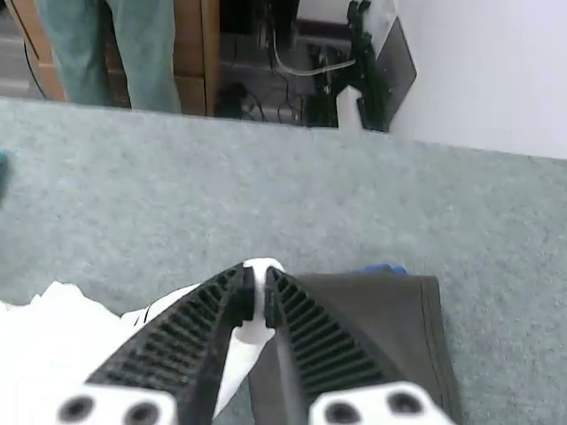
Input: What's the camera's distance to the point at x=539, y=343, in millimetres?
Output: 392mm
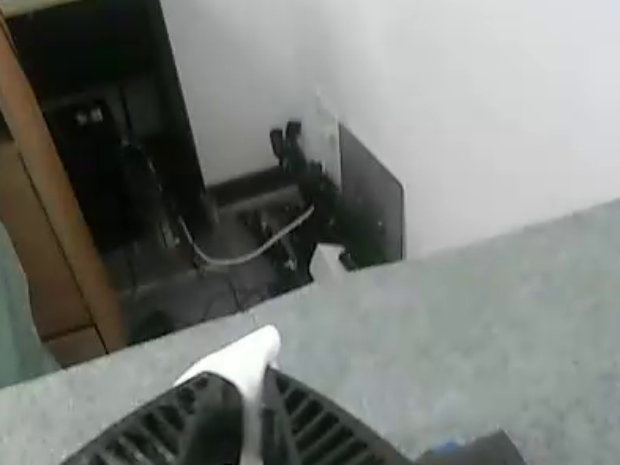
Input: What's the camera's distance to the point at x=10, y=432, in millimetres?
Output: 508mm
